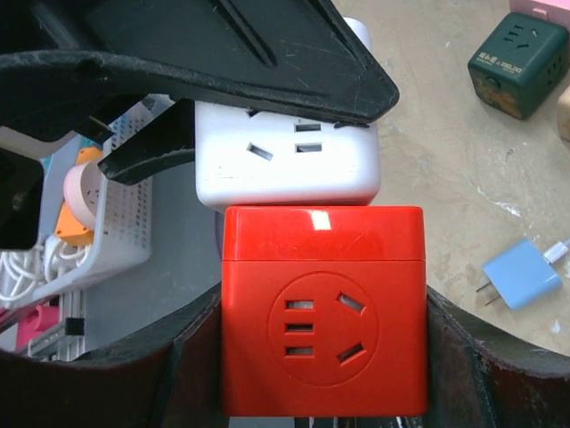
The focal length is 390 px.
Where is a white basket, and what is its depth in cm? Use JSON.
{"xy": [120, 250], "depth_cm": 54.1}
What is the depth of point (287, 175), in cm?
11.1
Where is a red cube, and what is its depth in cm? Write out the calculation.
Pixel: (325, 265)
Edges: (222, 311), (426, 311)
Apparent size = 426 - 222 = 204 px
True size ≈ 5.6 cm
Depth = focal length * true size / apparent size = 390 * 5.6 / 204 = 10.7 cm
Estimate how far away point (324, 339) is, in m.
0.105
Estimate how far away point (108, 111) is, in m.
0.171
